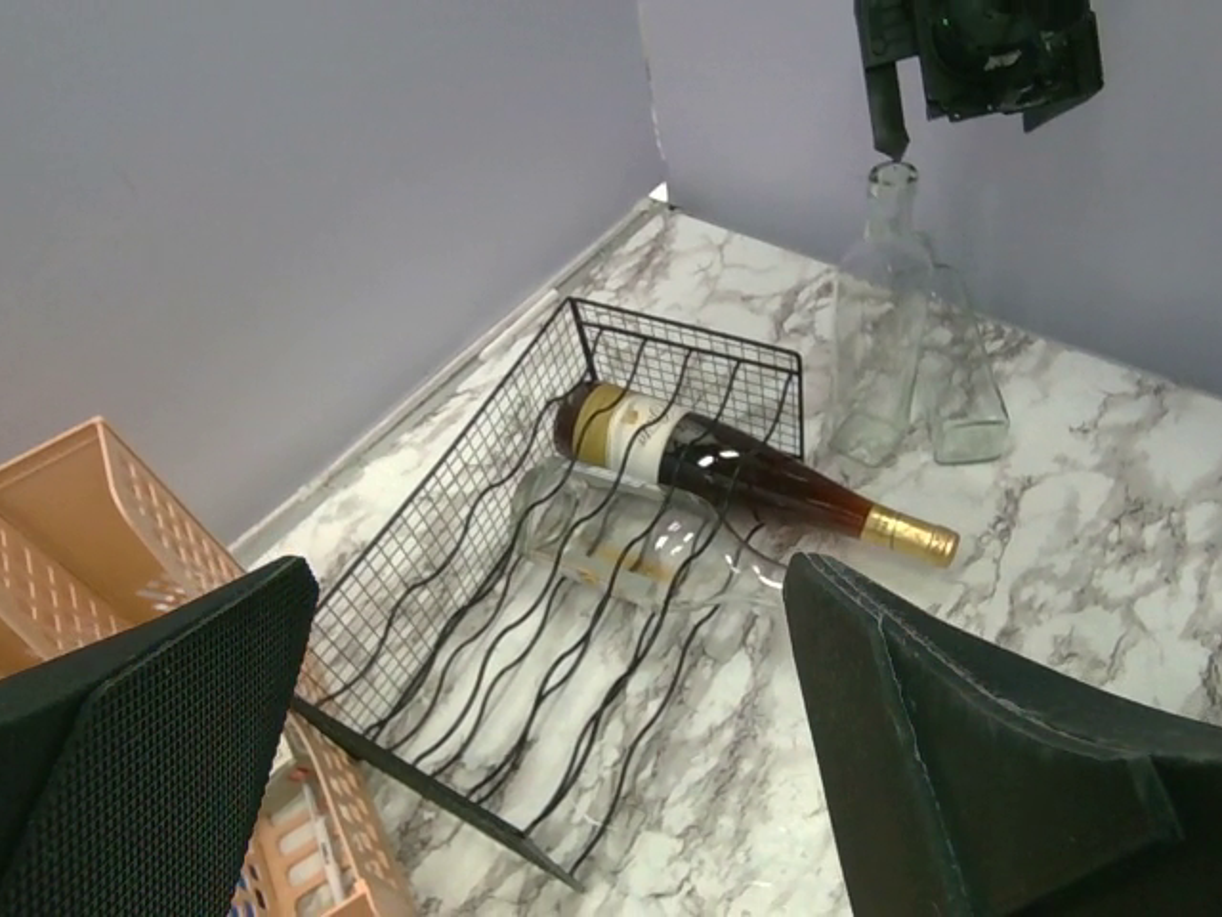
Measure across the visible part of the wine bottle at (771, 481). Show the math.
Physical size ≈ 31.9 cm
Edge pixels: (558, 410), (955, 542)
Size in the image = √((955 − 558)² + (542 − 410)²) = 418 px
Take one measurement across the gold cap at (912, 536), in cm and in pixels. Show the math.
Physical size ≈ 6.2 cm
Edge pixels: (867, 521), (956, 551)
Size in the image = √((956 − 867)² + (551 − 521)²) = 94 px
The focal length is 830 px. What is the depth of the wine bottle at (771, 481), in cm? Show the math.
Depth = focal length × physical size / size in the image = 830 × 31.9 / 418 = 63.3 cm
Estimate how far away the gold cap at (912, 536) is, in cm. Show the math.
Depth = focal length × physical size / size in the image = 830 × 6.2 / 94 = 54.7 cm
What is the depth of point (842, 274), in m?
0.586
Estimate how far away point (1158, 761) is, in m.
0.057
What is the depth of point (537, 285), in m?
0.931
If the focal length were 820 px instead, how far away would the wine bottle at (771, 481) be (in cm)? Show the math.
Depth = focal length × physical size / size in the image = 820 × 31.9 / 418 = 62.6 cm
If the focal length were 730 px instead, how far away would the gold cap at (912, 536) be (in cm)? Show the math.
Depth = focal length × physical size / size in the image = 730 × 6.2 / 94 = 48.1 cm
